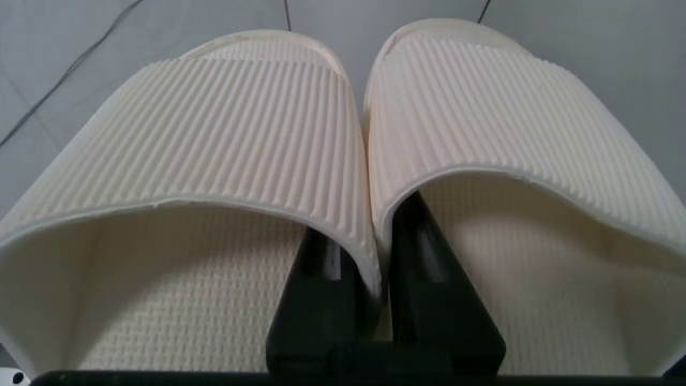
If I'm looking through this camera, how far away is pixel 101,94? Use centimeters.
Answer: 79.9 cm
